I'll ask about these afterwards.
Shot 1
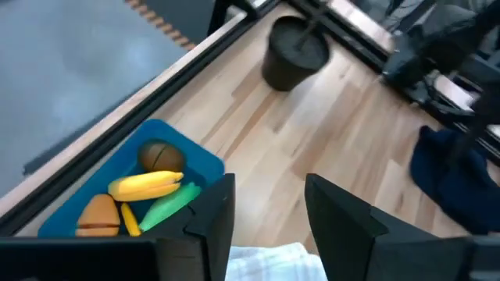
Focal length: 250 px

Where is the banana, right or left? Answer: left
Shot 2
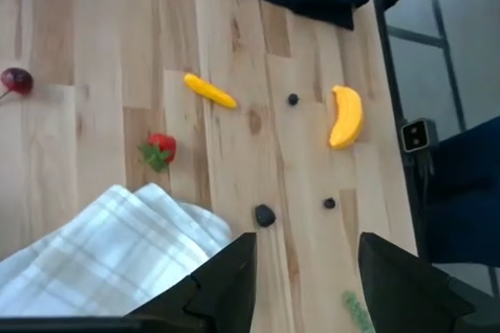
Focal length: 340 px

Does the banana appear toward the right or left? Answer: right
